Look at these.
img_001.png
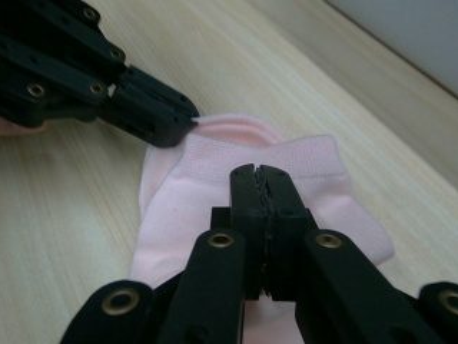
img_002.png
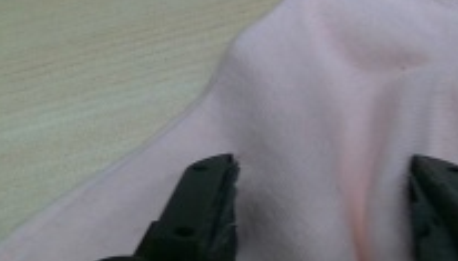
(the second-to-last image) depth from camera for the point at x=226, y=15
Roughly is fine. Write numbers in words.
twenty-one centimetres
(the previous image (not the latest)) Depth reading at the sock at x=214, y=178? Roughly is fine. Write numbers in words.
eleven centimetres
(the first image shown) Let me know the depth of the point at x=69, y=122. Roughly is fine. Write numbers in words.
eighteen centimetres
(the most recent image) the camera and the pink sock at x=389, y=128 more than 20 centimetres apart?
no
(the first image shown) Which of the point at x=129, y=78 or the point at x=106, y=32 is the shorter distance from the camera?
the point at x=129, y=78
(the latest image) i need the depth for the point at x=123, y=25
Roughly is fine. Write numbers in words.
fourteen centimetres
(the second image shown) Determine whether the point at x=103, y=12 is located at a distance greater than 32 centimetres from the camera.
no
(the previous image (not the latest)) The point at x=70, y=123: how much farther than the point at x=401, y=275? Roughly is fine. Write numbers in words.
five centimetres
